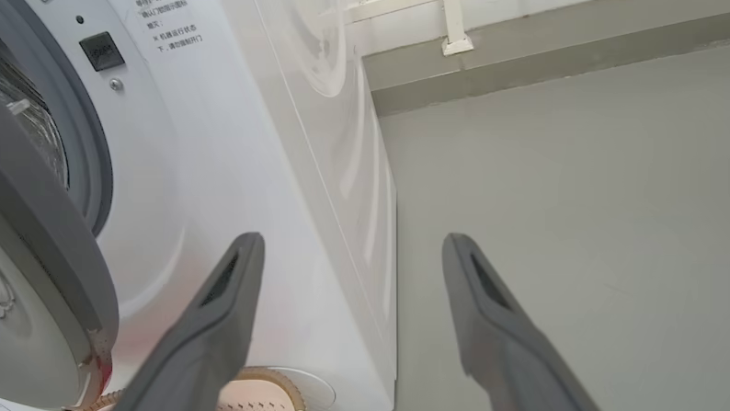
Q: Find the depth of the point at x=693, y=287.
A: Approximately 56.5 centimetres
Q: Quick one: the point at x=685, y=287 or the point at x=530, y=19, which is farther out from the camera?
A: The point at x=530, y=19
Q: The point at x=664, y=328 nearer to the lens than the point at x=394, y=93? Return a boolean.
A: True
Q: distance the point at x=693, y=287 and the point at x=664, y=328
A: Approximately 7.7 centimetres
Q: what is distance of the point at x=721, y=323 to the camera
A: Approximately 52.2 centimetres
Q: At what distance from the camera does the point at x=693, y=392 appear?
A: Approximately 47.5 centimetres
